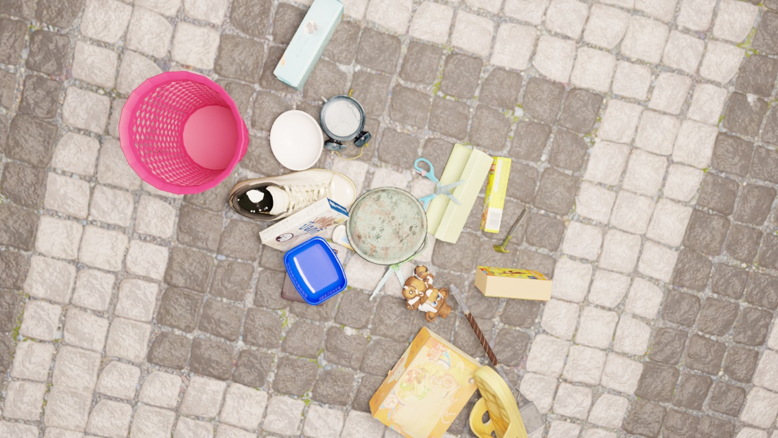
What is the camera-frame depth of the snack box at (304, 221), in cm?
103.8
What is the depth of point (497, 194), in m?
1.08
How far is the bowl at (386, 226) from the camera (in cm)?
105.5
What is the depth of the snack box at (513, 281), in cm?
109.4
